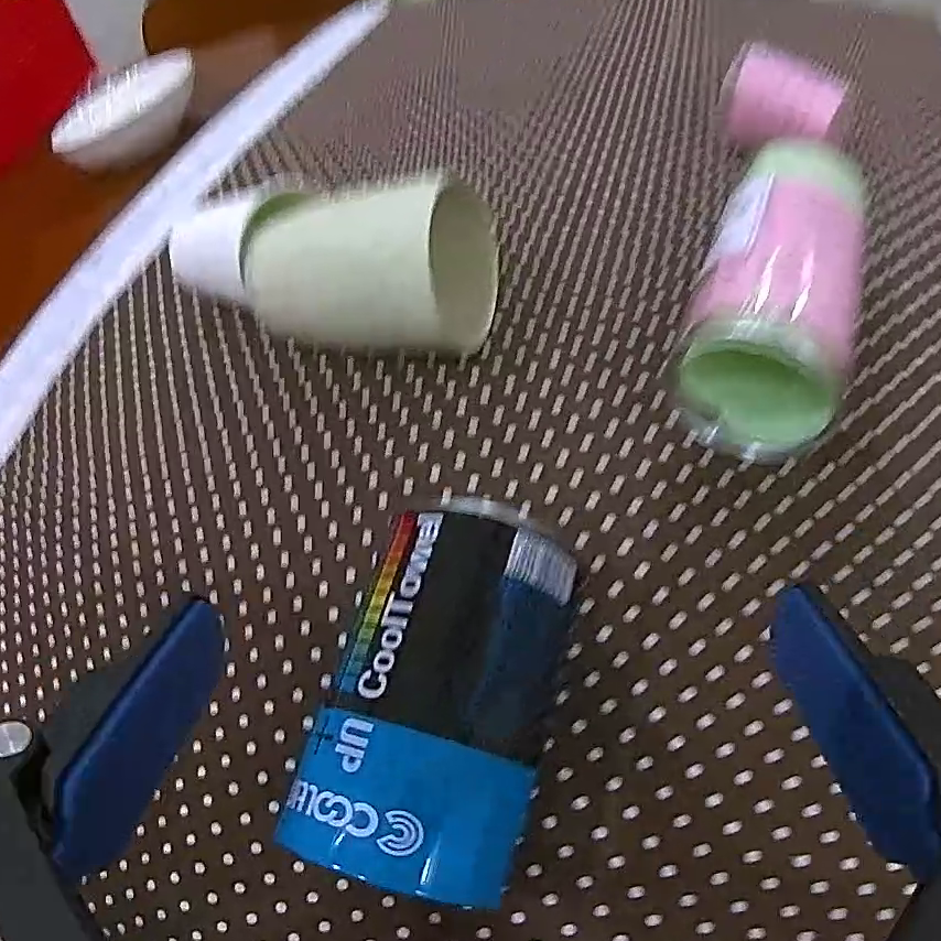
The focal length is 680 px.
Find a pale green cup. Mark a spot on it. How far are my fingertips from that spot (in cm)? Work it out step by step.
Where the fingertips would meet: at (501, 593), depth: about 12.9 cm
Pale green cup: at (374, 267), depth: about 26.9 cm
Forward = object depth - fingertip depth = 26.9 - 12.9 = 14.0 cm
Right of the fingertips: about -5.0 cm
Down from the fingertips: about -9.2 cm
Straight-line distance = sqrt(forward^2 + right^2 + down^2) = sqrt(14.0^2 + (-5.0)^2 + (-9.2)^2) = 17.5 cm
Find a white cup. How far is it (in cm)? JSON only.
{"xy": [202, 249], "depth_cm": 33.4}
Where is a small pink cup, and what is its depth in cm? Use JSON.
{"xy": [780, 94], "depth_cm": 33.0}
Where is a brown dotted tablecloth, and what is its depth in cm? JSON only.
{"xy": [714, 550], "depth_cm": 23.3}
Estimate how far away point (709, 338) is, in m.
0.22
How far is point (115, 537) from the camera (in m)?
0.29
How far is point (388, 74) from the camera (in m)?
0.55
